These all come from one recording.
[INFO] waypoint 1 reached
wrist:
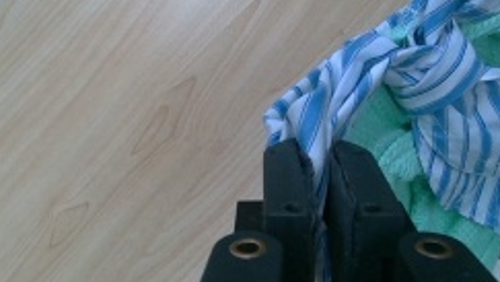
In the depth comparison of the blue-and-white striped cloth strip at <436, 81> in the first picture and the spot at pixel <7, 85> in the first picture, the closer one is the blue-and-white striped cloth strip at <436, 81> in the first picture.
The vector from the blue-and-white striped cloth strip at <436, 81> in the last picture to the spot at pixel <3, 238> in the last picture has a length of 0.257 metres.
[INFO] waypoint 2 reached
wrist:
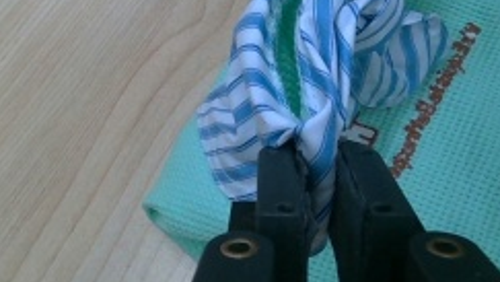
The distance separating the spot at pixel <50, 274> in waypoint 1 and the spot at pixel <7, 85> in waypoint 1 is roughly 0.141 metres.
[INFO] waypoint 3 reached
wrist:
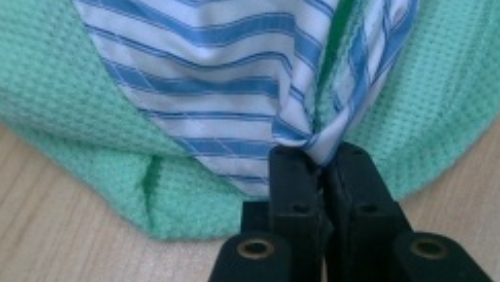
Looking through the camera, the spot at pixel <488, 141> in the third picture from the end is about 0.117 metres away.
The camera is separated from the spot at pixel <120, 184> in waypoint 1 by 0.262 metres.
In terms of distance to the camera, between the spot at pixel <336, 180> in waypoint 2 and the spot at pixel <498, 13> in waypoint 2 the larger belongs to the spot at pixel <498, 13> in waypoint 2.
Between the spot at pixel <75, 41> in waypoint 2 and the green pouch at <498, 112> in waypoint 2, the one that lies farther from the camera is the spot at pixel <75, 41> in waypoint 2.
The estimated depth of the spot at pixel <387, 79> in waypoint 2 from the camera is 0.160 metres.
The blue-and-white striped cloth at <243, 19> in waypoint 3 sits 0.100 metres from the camera.
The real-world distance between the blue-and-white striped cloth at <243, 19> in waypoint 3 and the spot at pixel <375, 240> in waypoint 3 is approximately 0.056 metres.
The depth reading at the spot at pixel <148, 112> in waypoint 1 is 0.278 metres.
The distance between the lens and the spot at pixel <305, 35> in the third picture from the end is 0.278 metres.
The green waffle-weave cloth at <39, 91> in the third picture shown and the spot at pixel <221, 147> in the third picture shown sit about 0.053 metres from each other.
